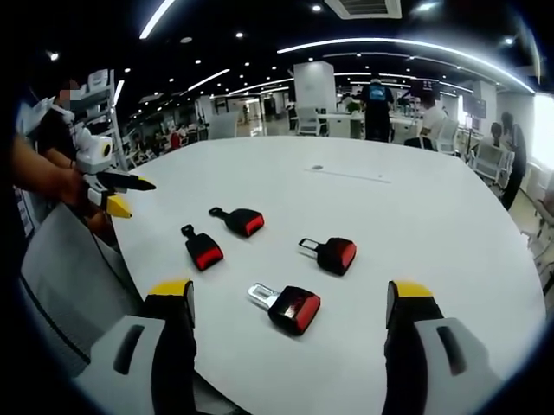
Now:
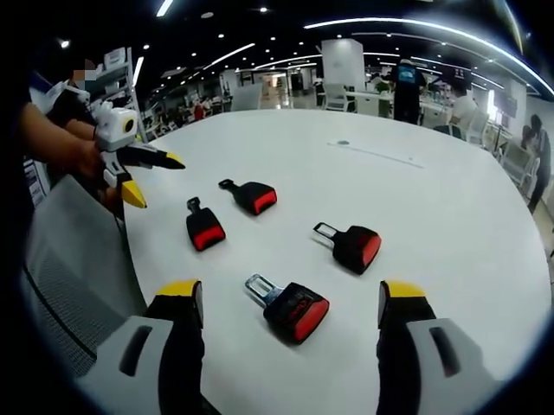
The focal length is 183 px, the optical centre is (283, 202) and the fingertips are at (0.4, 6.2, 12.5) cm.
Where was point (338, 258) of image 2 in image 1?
[321, 265]
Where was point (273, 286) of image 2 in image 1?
[272, 291]
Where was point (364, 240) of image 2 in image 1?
[342, 248]
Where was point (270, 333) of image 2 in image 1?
[274, 329]
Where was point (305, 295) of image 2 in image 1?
[300, 293]
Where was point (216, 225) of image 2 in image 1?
[215, 247]
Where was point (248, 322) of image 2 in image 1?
[253, 322]
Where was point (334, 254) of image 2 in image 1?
[318, 262]
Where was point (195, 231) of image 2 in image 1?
[196, 253]
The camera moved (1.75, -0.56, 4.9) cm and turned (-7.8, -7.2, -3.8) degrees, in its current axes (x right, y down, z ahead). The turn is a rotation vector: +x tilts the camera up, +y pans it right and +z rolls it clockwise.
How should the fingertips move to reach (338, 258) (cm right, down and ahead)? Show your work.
In image 1: (321, 265)
Lens distortion: too large to triangulate
Depth by eye ≈ 20.4 cm
Right of the camera ≈ 6.5 cm
Down from the camera ≈ 6.6 cm
From the fingertips = (right, down, depth) - fingertips = (6.5, 6.6, 20.4) - (0.4, 6.2, 12.5) = (6.1, 0.4, 7.9) cm
Between the fingers? no
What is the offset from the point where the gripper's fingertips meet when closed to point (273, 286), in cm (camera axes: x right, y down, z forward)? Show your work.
In image 1: (272, 291)
Lens distortion: too large to triangulate
Depth by eye ≈ 18.6 cm
Right of the camera ≈ -1.1 cm
Down from the camera ≈ 9.3 cm
From the fingertips = (right, down, depth) - fingertips = (-1.1, 9.3, 18.6) - (0.4, 6.2, 12.5) = (-1.5, 3.1, 6.1) cm
Between the fingers? no
